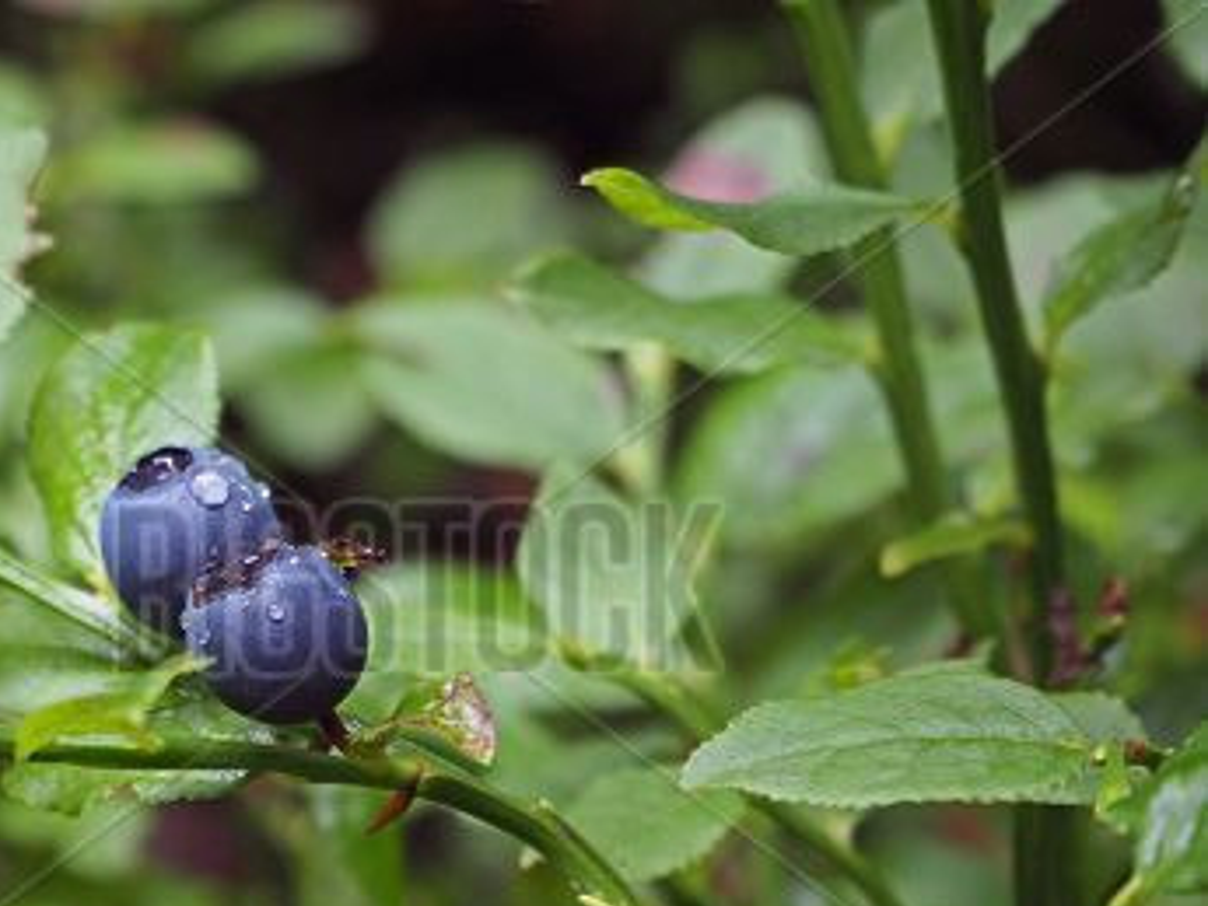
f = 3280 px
So how far is the blueberry @ (x=278, y=634) from the berry stem @ (x=498, y=816) (millimetres)? A rough figure will do. -> 13 mm
i need the depth for the pair of blueberries
Answer in millimetres. A rough figure will do. -> 121 mm
Give the depth of the blueberry @ (x=278, y=634) relative to the camera. Answer in millimetres. A rough figure will do. -> 118 mm
The length of the pair of blueberries is what (millimetres)? A rough figure will do. -> 12 mm
